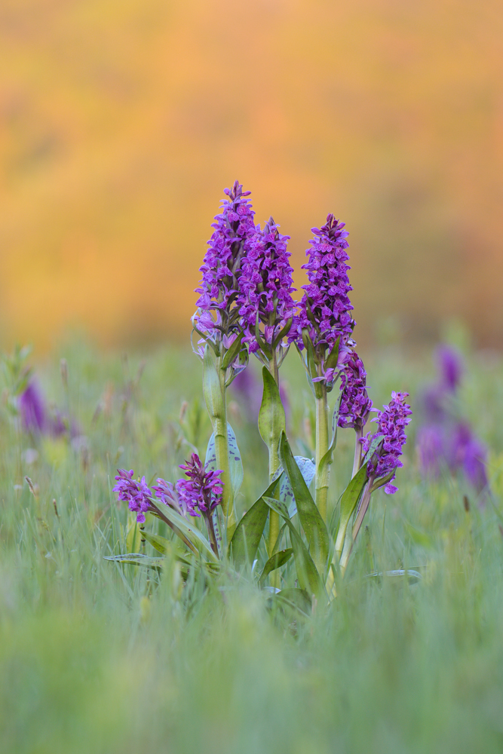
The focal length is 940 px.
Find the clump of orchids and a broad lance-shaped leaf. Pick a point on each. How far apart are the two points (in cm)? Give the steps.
Clump of orchids: pixel (326, 362), depth ≈ 65.8 cm
Broad lance-shaped leaf: pixel (305, 507), depth ≈ 65.2 cm
Gap in the image plane ≈ 10.2 cm
Depth gap = 65.8 - 65.2 = 0.6 cm
Straight-line distance = √(gap in the image plane² + depth gap²) = √(10.2² + 0.6²) = 10.2 cm
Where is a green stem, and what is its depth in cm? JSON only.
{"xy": [271, 473], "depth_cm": 67.7}
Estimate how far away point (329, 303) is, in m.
0.652
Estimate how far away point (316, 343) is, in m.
0.659
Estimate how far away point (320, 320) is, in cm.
65.4
